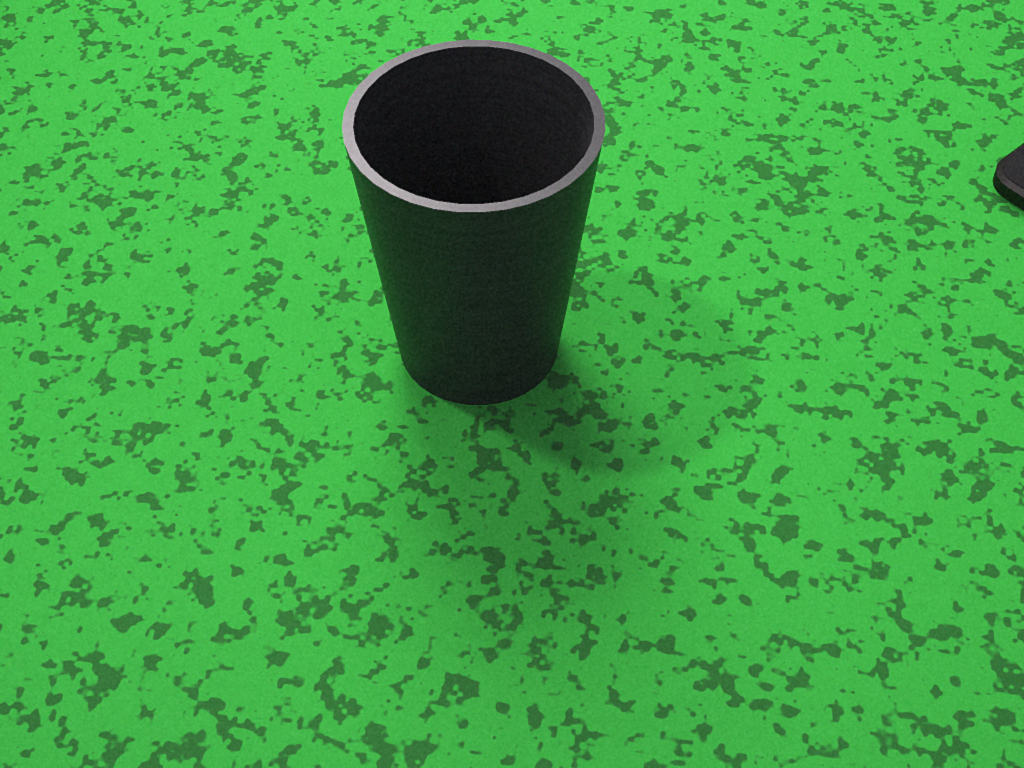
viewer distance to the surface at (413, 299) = 43 cm
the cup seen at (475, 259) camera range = 41 cm
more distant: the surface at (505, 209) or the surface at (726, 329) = The surface at (726, 329)
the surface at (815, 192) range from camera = 53 cm
